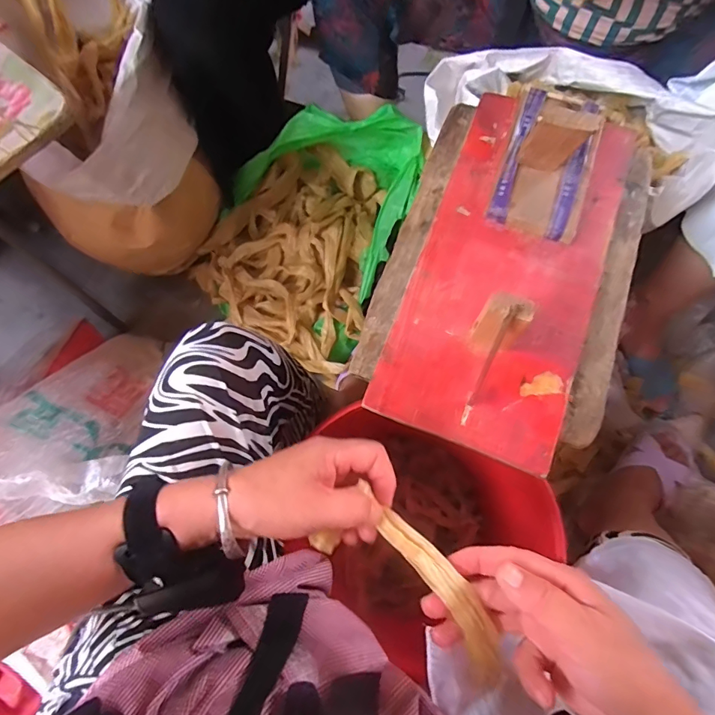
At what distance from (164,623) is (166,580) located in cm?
9.2

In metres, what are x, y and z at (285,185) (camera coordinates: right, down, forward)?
(-0.139, -0.334, 0.859)

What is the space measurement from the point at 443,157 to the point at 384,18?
0.311m

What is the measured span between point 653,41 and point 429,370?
0.573 meters

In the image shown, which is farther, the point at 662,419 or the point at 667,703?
the point at 662,419

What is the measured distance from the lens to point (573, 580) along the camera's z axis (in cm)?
26.4

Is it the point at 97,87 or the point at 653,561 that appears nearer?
the point at 653,561

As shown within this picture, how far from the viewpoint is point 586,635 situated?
24.2 centimetres

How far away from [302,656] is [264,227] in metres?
0.752

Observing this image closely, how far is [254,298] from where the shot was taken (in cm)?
83.3

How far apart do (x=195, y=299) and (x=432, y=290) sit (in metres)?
0.653

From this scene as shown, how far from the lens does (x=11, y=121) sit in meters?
0.435

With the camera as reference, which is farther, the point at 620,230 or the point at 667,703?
the point at 620,230

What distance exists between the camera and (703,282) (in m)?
0.707

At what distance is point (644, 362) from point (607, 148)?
0.489m

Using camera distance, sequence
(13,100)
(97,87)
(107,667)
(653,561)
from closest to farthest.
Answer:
1. (107,667)
2. (653,561)
3. (13,100)
4. (97,87)

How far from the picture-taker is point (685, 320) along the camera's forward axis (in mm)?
781

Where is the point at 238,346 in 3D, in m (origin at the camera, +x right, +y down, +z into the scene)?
(-0.117, -0.011, 0.435)

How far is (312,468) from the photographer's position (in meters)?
0.283

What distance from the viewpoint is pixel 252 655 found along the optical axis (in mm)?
329

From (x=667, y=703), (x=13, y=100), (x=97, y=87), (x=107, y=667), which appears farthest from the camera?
(x=97, y=87)

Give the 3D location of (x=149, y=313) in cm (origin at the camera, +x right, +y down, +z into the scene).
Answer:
(-43.1, -9.1, 91.6)

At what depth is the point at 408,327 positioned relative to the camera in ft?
1.364
